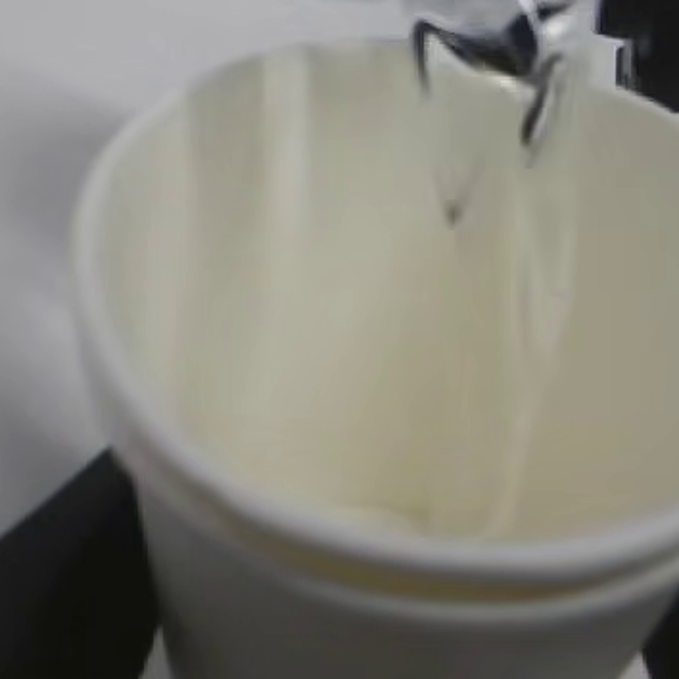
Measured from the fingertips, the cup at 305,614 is 5.3 centimetres away.
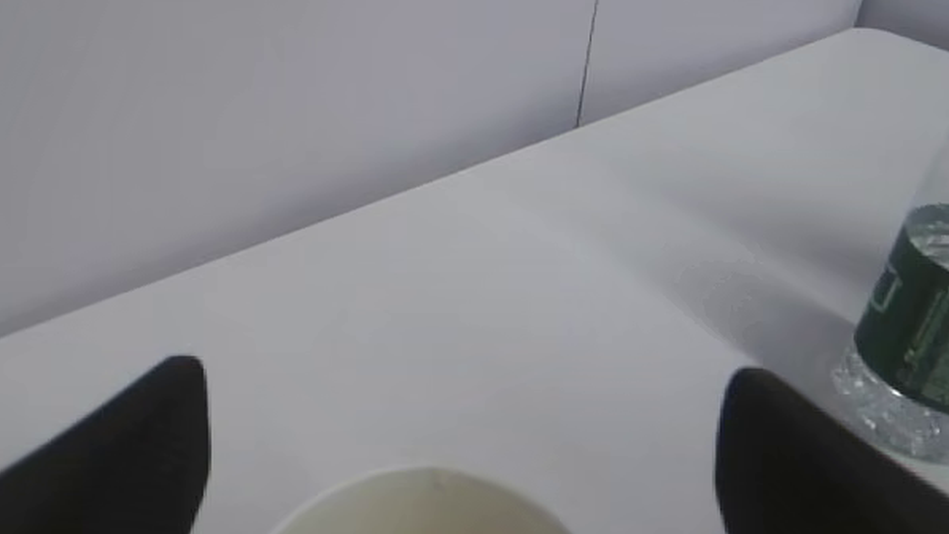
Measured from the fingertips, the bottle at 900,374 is 22.9 centimetres away.
